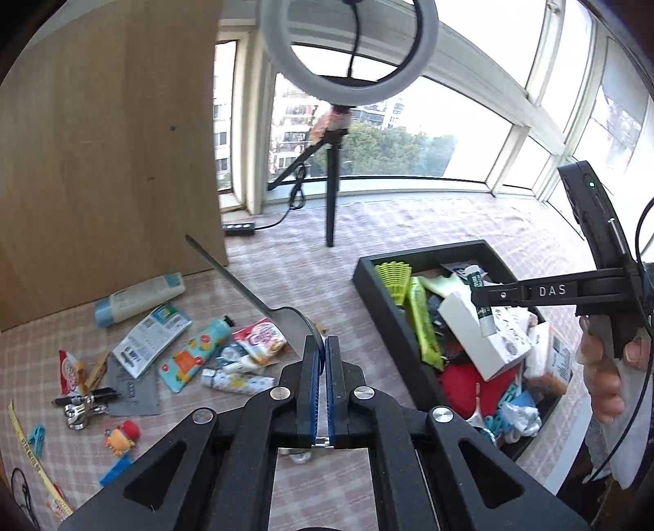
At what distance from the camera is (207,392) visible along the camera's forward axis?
0.769ft

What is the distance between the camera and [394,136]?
48.6 cm

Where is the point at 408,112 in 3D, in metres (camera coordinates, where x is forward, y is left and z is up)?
(0.444, -0.190, 0.362)

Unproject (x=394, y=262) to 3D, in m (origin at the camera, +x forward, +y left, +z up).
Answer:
(0.344, -0.101, 0.020)

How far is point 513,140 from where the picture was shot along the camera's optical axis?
22.39 inches

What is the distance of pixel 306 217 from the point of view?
45.3 centimetres

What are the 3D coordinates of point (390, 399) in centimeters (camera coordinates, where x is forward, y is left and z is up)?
(7.2, -2.2, -4.0)

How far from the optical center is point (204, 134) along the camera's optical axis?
0.23 m

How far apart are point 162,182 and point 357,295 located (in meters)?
0.30

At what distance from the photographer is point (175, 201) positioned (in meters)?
0.26

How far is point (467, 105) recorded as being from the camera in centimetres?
45.1

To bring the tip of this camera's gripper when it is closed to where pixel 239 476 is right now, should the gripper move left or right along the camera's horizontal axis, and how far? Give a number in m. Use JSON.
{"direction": "left", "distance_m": 0.019}

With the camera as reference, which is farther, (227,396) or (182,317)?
(182,317)

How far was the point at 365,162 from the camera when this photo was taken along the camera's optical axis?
51.7 cm

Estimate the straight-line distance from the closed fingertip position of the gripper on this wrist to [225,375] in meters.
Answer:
0.17

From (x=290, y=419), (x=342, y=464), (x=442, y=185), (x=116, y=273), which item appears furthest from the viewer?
(x=442, y=185)

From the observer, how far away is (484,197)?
2.375 ft

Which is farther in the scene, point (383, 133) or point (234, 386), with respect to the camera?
point (383, 133)

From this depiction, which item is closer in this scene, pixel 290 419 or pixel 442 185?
pixel 290 419

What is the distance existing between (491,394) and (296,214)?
0.43 metres

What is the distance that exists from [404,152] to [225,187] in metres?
0.41

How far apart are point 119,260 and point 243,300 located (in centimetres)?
19.5

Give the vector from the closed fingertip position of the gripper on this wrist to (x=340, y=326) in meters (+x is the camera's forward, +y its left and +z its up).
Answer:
(0.189, -0.023, -0.031)

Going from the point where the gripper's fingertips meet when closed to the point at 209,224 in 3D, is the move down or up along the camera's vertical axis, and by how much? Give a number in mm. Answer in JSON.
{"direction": "up", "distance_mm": 104}

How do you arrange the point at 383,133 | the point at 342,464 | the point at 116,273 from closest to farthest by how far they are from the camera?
the point at 342,464 → the point at 116,273 → the point at 383,133

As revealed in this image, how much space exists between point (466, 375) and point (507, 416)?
0.297ft

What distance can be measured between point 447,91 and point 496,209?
1.487 ft
